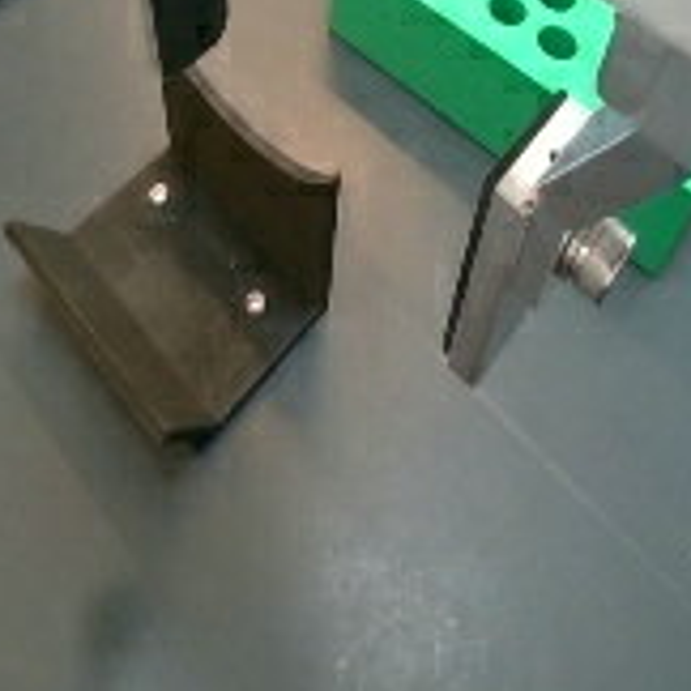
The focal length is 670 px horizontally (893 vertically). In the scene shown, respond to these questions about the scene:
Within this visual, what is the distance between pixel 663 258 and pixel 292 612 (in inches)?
9.27

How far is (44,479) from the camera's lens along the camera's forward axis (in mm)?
293

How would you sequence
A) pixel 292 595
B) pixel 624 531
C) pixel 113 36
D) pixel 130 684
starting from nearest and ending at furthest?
pixel 130 684, pixel 292 595, pixel 624 531, pixel 113 36

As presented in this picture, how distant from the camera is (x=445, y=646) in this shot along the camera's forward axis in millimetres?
282

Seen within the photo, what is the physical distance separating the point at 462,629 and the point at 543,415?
3.55 inches

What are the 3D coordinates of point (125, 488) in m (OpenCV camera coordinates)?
(-0.099, 0.048, 0.295)

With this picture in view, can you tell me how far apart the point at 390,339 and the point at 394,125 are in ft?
0.380

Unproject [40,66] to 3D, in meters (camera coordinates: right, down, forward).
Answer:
(-0.193, -0.133, 0.398)

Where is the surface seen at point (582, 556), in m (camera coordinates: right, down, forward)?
(0.102, 0.069, 0.303)

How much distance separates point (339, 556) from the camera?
0.961ft

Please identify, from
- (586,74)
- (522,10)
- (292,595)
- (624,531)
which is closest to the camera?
(292,595)

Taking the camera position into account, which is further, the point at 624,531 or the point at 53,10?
the point at 53,10

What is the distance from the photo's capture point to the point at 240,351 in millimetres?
321

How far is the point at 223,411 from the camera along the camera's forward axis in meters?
0.308

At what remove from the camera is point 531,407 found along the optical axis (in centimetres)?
33.2

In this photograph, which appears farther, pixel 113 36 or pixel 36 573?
pixel 113 36

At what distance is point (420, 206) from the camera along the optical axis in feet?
1.241

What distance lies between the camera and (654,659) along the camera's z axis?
289mm

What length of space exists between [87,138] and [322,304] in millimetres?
164

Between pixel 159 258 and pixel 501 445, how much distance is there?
7.22 inches

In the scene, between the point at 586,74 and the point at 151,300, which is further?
the point at 586,74

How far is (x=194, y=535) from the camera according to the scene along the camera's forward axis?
0.290m

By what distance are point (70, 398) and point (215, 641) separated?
0.113 metres
